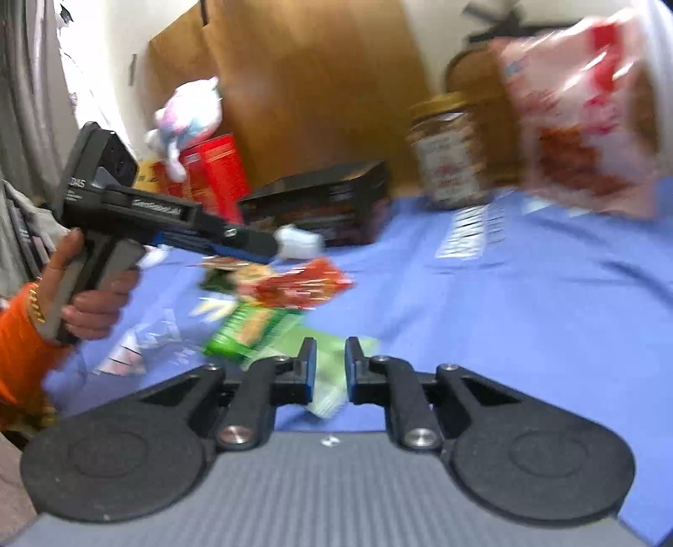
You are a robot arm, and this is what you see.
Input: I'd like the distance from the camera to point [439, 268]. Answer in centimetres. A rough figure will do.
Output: Approx. 26 centimetres.
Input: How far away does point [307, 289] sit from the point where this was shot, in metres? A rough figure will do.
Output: Approx. 0.30 metres.
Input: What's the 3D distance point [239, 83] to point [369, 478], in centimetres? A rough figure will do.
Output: Approx. 70 centimetres.
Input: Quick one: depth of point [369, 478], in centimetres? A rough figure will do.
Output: Approx. 5 centimetres.
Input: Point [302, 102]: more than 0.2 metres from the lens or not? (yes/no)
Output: Yes.
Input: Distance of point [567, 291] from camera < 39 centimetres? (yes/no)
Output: Yes.
